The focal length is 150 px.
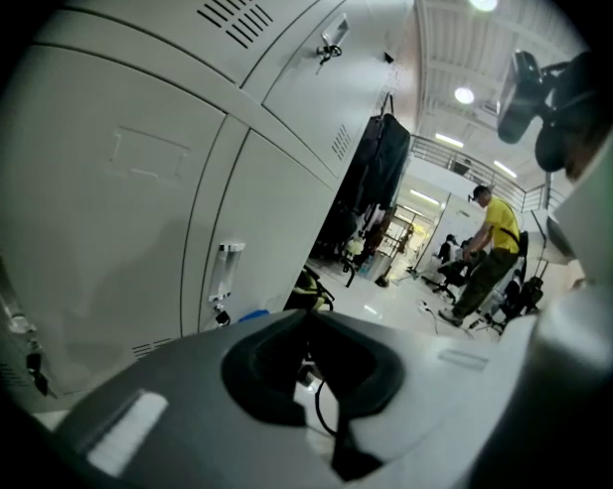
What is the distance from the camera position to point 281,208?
0.813ft

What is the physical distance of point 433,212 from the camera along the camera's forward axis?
2.856m

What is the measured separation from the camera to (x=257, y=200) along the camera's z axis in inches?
7.86

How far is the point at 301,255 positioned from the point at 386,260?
3.689 feet

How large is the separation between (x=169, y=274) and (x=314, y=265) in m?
1.061

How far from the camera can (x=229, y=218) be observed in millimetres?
177

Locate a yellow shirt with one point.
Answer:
(501, 219)

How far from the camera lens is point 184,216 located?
12.9cm

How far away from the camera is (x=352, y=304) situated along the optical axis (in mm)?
879

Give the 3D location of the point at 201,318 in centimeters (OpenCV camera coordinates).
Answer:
(-17.6, 12.7, 20.6)

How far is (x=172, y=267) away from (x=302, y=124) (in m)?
0.261

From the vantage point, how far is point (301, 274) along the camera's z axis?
54.2 cm

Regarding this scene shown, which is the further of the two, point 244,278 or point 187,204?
point 244,278

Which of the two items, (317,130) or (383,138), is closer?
(317,130)

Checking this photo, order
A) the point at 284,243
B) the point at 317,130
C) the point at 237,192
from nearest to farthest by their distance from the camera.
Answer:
the point at 237,192 < the point at 317,130 < the point at 284,243

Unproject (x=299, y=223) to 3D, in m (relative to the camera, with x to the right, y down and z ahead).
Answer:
(-0.015, -0.044, 0.315)

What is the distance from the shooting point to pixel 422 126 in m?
2.553

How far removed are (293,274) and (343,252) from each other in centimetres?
80.1
